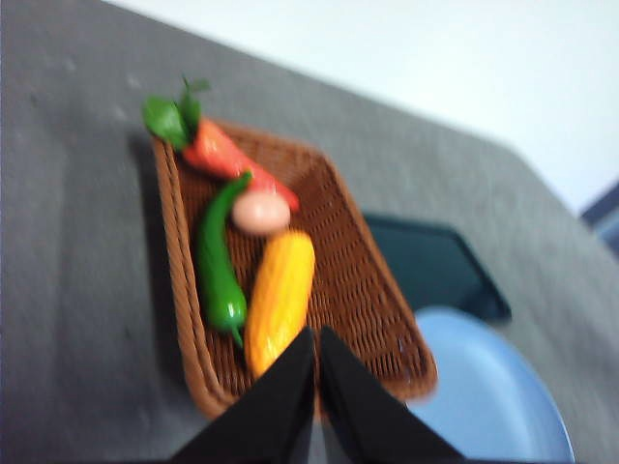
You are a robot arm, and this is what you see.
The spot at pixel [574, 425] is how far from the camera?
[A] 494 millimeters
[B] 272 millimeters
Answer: [A] 494 millimeters
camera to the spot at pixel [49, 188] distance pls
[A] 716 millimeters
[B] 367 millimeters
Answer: [B] 367 millimeters
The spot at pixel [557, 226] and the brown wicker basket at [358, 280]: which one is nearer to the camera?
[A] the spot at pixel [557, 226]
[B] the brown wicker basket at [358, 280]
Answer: [B] the brown wicker basket at [358, 280]
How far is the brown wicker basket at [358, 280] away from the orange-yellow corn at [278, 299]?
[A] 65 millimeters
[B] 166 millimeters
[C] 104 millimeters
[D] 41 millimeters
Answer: [C] 104 millimeters
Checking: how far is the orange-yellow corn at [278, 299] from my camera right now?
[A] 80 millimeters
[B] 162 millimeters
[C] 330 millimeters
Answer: [C] 330 millimeters
